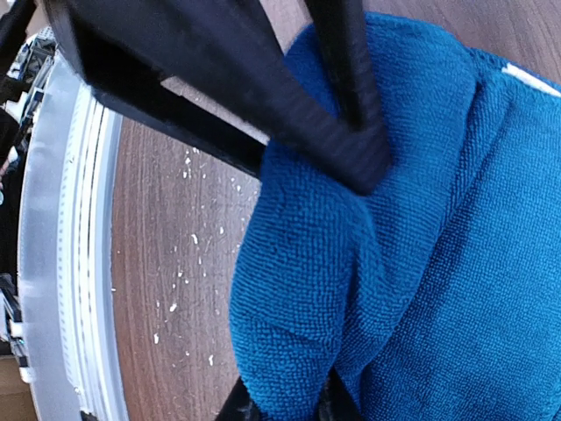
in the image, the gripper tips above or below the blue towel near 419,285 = Below.
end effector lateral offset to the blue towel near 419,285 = 4.2 cm to the right.
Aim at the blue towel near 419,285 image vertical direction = Up.
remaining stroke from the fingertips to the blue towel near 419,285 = 0.9 cm.
